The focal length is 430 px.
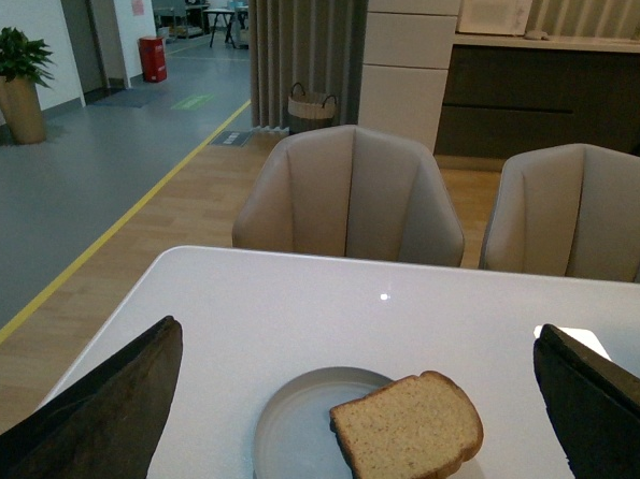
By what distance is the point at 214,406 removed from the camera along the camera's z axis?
0.495 metres

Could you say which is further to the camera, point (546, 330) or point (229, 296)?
point (229, 296)

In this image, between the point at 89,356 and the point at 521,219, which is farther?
the point at 521,219

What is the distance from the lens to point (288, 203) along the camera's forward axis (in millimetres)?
889

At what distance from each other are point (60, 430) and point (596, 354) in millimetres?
98

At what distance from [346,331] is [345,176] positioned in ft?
1.227

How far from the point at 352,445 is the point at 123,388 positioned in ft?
1.322

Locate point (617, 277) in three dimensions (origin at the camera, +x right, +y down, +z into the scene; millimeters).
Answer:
(628, 81, 901)

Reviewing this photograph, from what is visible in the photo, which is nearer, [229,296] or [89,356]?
[89,356]

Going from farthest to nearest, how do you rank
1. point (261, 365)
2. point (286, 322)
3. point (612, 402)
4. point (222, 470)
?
point (286, 322), point (261, 365), point (222, 470), point (612, 402)

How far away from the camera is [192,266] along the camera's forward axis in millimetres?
774

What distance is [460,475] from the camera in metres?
0.421

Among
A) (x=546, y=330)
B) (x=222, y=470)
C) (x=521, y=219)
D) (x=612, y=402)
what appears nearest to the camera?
(x=612, y=402)

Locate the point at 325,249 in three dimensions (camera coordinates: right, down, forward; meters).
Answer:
(0.011, 0.022, 0.922)

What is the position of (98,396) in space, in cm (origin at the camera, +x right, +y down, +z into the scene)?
(-3.7, 2.6, 7.0)

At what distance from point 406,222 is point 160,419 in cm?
81.9

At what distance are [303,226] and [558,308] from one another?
494mm

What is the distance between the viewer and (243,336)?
607 millimetres

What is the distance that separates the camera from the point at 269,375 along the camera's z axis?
21.22 inches

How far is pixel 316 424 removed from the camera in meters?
0.470

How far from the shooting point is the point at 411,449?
40.9cm

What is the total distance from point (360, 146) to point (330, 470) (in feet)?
2.035

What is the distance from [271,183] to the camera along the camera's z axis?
0.863 metres
